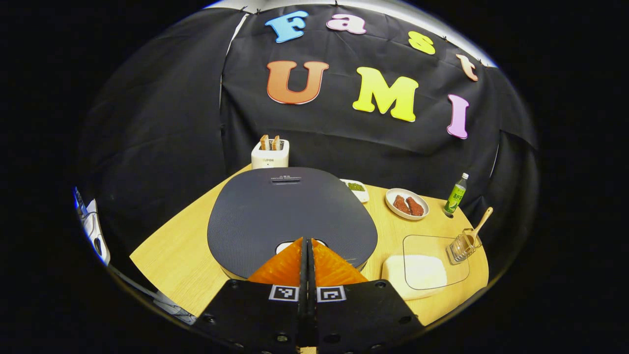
How far is the divided dish at pixel column 356, row 188 located from the rice cooker at pixel column 290, row 216 in inches?
17.0
Between the spot at column 394, row 150 and the rice cooker at pixel column 290, row 216, which is at greater depth?
spot at column 394, row 150
Between the toaster at pixel column 270, row 153 and the spot at column 394, row 150, how far is it in inches?
22.5
Check if the toaster at pixel column 270, row 153 is closer to camera than the divided dish at pixel column 356, row 188. Return a boolean.
True
What is the distance between the camera and the spot at column 333, row 75 in inches?
22.3
the depth at the spot at column 386, row 225 in inches?
16.4
From the spot at column 333, row 75, how far is the spot at column 187, row 182 in inches?
37.1
